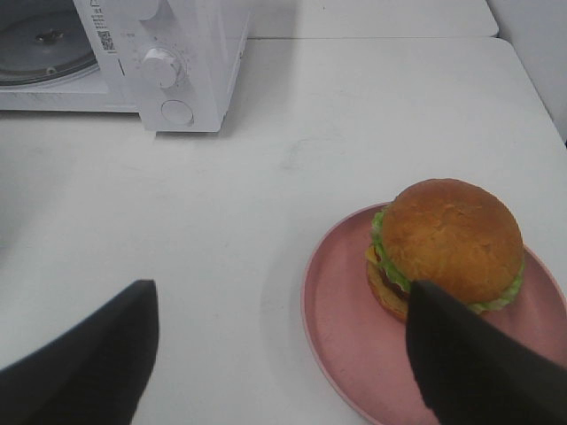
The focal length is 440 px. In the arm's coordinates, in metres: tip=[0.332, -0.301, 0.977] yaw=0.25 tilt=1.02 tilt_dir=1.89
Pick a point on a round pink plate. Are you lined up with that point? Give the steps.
Round pink plate: at (337, 328)
Where the gripper would land if it went straight down: below the image
Gap right in the image ≈ 0.025 m
Gap up in the image ≈ 0.089 m
Image right, in the arm's axes = (cos(yaw), sin(yaw)) = (cos(0.25), sin(0.25)) = (0.969, 0.247)
Image up, in the arm's axes = (-sin(yaw), cos(yaw)) = (-0.247, 0.969)
Move = gap right × image right + gap up × image up = 0.025 × (0.969, 0.247) + 0.089 × (-0.247, 0.969) = (0.002, 0.092) m
New position = tip + move = (0.332, -0.301) + (0.002, 0.092) = (0.334, -0.209) m
Distance to move = √(0.002² + 0.092²) = 0.092 m
Lined up (within 0.02 m)? 0.092 ≥ 0.02, so no
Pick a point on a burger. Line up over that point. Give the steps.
Burger: at (451, 243)
Where the gripper would land if it went straight down: below the image
Gap right in the image ≈ 0.104 m
Gap up in the image ≈ 0.111 m
Image right, in the arm's axes = (cos(yaw), sin(yaw)) = (cos(0.25), sin(0.25)) = (0.969, 0.247)
Image up, in the arm's axes = (-sin(yaw), cos(yaw)) = (-0.247, 0.969)
Move = gap right × image right + gap up × image up = 0.104 × (0.969, 0.247) + 0.111 × (-0.247, 0.969) = (0.073, 0.133) m
New position = tip + move = (0.332, -0.301) + (0.073, 0.133) = (0.405, -0.168) m
Distance to move = √(0.073² + 0.133²) = 0.152 m
Lined up to begin with (within 0.02 m)? 0.152 ≥ 0.02, so no
